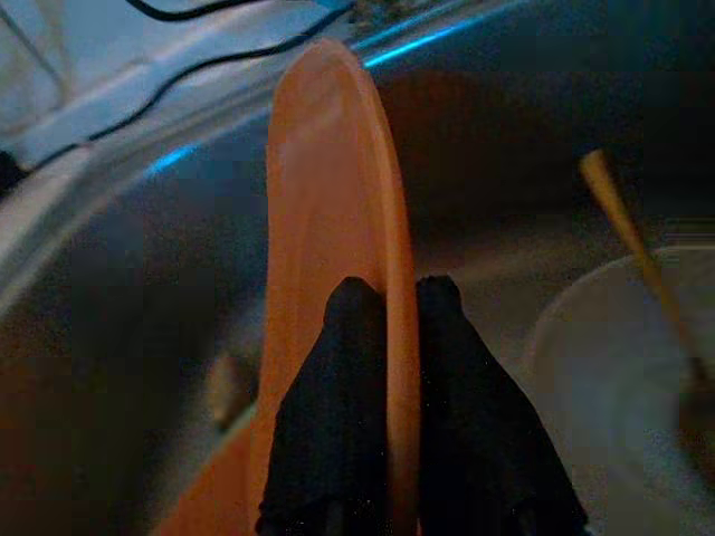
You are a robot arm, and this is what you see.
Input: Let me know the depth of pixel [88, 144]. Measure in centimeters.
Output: Roughly 40.4 cm from the viewpoint.
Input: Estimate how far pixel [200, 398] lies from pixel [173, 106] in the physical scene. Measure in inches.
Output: The distance is about 9.3 in.
